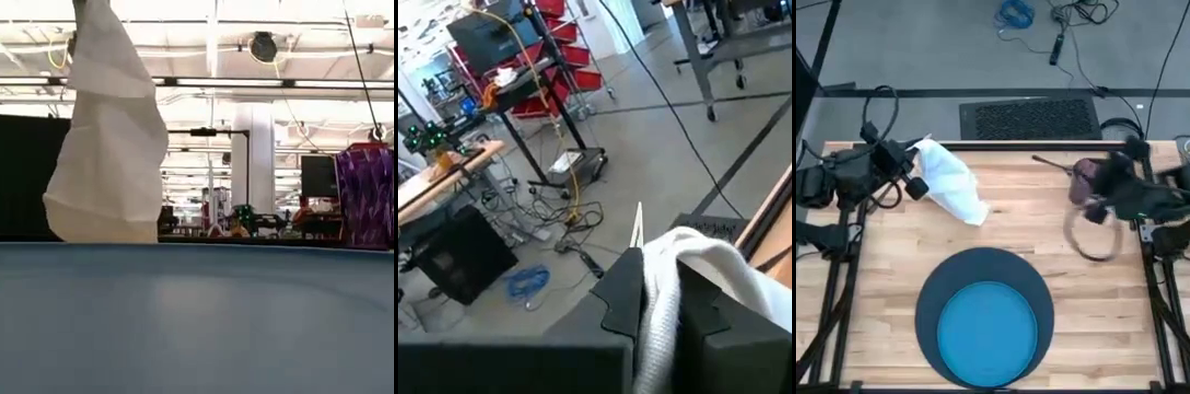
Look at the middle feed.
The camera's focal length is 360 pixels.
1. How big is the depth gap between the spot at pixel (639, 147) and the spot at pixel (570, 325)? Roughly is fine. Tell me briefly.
Approximately 307 cm.
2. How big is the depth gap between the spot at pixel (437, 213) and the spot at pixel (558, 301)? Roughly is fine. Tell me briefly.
Approximately 38 cm.
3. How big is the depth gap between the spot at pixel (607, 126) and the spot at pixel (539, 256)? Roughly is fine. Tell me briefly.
Approximately 150 cm.
